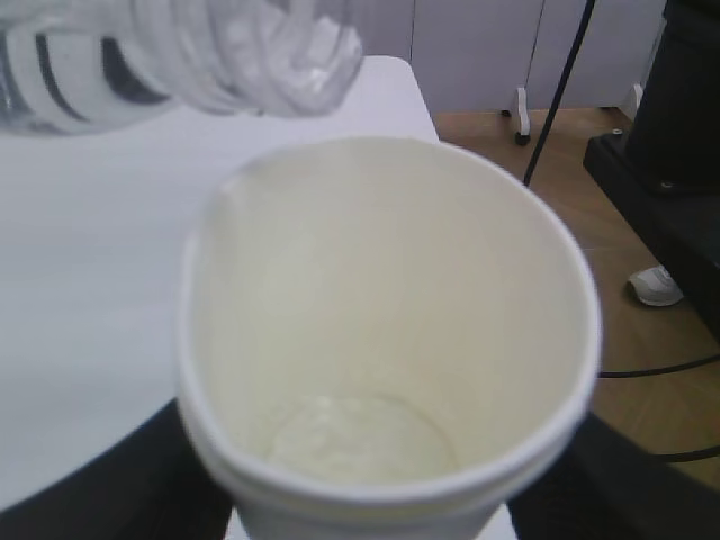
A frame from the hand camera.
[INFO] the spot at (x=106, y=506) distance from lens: 67mm
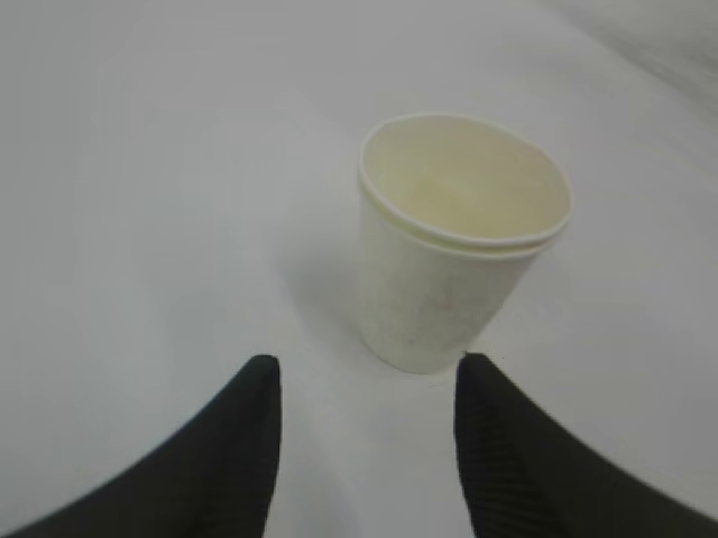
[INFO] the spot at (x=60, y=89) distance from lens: 342mm
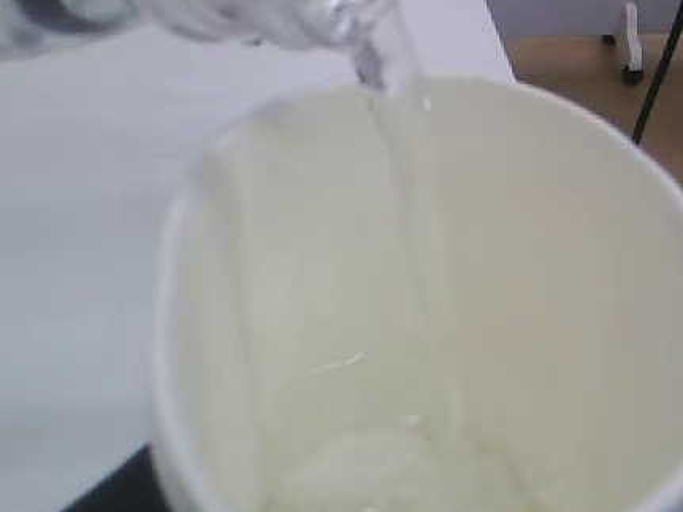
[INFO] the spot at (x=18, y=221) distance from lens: 383mm
